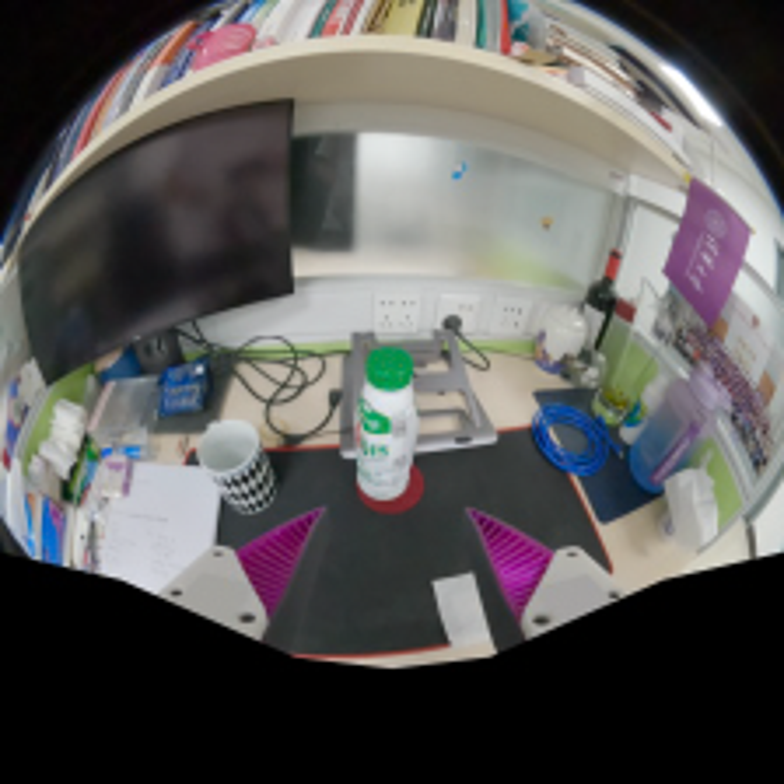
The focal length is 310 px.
**Which is it for the dark bottle at (600, 302) to reach the white bottle at (386, 421): farther from the camera, or closer to it? Answer in JSON.**
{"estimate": "closer"}

**The camera is staying still. Which way should the dark bottle at (600, 302) move so it's centred from side to side in the photo? Answer in JSON.**
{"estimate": "left"}

**left or right: which way must the dark monitor shift to be centred horizontally in the frame? Answer in JSON.**
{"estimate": "right"}

